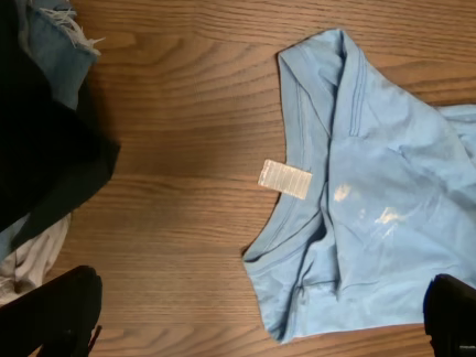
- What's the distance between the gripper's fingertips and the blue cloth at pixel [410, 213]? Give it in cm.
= 29.6
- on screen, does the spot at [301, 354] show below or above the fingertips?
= below
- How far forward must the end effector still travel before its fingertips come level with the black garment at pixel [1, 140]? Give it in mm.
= 63
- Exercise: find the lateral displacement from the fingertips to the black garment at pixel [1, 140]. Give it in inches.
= left: 4.2
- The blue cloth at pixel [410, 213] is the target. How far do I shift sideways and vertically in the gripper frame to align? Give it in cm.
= right: 14.3; down: 13.1
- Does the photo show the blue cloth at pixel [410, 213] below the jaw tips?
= no
